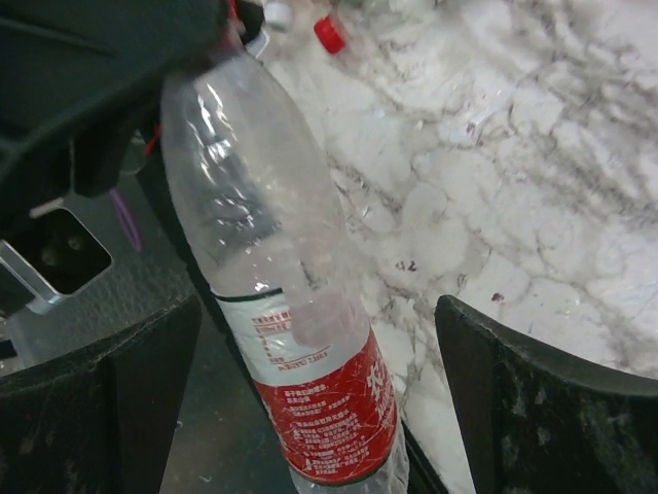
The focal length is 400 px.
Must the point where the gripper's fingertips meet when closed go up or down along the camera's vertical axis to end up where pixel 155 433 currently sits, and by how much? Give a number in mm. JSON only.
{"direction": "down", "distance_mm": 32}

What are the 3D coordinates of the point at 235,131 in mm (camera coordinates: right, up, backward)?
(-30, 37, -126)

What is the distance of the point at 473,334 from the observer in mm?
106

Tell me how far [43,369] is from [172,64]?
0.089 metres

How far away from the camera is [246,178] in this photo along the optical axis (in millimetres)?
126

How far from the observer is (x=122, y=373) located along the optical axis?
0.313 feet

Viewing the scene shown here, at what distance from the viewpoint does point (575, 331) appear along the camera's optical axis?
327mm

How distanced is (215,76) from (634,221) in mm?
329

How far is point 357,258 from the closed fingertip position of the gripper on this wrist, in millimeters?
257

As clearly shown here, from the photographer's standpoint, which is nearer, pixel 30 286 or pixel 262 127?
pixel 262 127

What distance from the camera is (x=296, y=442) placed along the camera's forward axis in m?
0.149

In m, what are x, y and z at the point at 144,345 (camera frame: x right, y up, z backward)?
(-0.050, -0.025, -0.106)

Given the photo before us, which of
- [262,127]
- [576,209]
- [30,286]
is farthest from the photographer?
[576,209]

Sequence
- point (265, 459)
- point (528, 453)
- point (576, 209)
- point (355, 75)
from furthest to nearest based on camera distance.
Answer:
point (265, 459), point (355, 75), point (576, 209), point (528, 453)

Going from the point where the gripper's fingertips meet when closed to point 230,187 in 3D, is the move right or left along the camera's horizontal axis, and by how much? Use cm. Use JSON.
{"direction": "left", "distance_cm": 2.6}

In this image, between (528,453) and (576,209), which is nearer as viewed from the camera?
(528,453)

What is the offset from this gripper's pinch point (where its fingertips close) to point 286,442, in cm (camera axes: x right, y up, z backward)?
(-1.2, -5.4, -0.5)

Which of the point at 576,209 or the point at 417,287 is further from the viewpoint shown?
the point at 417,287

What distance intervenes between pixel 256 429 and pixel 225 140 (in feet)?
1.352

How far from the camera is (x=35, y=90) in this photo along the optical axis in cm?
12.5

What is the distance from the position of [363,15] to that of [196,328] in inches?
14.51

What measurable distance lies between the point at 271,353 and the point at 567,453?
9.2cm

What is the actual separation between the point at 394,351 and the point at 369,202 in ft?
0.483

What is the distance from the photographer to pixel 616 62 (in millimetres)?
311

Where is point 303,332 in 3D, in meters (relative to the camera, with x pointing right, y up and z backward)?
(-0.009, -0.027, -0.133)

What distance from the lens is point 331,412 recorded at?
142 mm

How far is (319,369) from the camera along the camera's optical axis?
0.137 m
